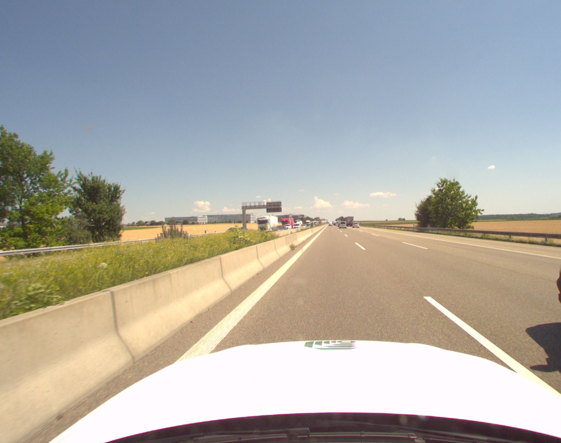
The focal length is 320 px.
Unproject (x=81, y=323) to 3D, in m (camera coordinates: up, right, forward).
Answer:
(-0.96, -1.85, 3.34)

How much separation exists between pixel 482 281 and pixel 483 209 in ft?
138

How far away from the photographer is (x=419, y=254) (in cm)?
1400

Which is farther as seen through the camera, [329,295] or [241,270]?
[241,270]

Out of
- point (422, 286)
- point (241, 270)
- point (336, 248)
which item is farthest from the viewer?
point (336, 248)

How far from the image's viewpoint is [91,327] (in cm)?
347

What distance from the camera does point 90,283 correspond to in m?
4.50

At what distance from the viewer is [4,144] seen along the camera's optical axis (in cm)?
2597

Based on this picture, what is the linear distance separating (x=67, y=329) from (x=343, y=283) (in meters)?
5.87

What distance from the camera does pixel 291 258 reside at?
13840mm

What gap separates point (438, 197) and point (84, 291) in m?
48.8

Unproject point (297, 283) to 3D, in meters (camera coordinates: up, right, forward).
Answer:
(-1.56, 0.50, 7.96)

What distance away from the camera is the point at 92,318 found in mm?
3507

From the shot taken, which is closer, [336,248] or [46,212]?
[336,248]

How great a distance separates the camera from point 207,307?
5919 millimetres

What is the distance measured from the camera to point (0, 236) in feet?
96.8

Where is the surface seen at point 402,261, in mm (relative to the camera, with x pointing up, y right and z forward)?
(-1544, 4858, 11795)

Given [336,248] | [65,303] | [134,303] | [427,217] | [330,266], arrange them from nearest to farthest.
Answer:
[65,303]
[134,303]
[330,266]
[336,248]
[427,217]

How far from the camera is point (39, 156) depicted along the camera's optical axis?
99.7 ft

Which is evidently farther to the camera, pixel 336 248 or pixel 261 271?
pixel 336 248

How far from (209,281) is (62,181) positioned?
1299 inches

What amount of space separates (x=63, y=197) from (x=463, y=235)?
3934cm

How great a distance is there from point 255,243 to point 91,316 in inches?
307
